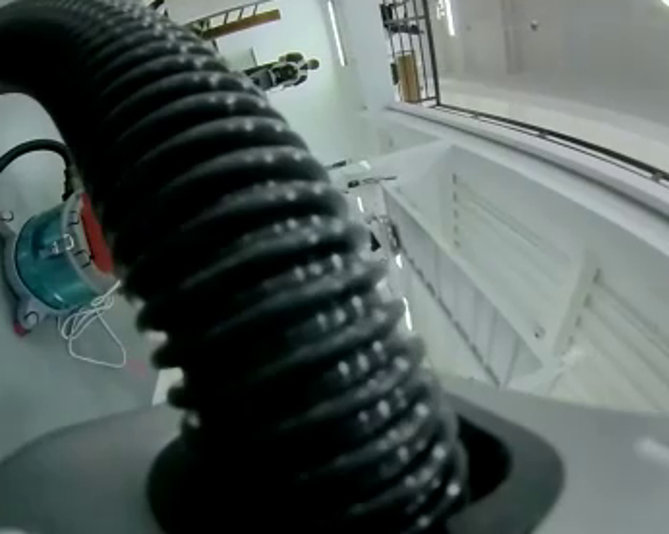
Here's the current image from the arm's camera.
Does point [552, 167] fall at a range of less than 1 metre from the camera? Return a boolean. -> false
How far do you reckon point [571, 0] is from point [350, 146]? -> 5.13 metres
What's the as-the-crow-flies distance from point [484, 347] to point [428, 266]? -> 0.70 metres
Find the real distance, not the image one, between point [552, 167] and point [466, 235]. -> 1.80 metres
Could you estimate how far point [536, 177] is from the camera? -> 1.71 metres
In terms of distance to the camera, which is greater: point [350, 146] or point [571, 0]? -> point [350, 146]
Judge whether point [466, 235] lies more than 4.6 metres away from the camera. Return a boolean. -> false
